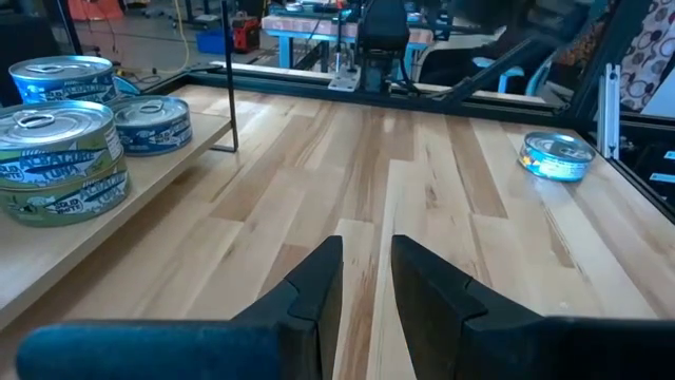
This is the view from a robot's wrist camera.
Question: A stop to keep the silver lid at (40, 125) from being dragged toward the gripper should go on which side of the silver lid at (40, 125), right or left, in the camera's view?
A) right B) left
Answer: A

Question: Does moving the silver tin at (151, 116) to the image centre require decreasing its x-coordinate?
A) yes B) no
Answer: B

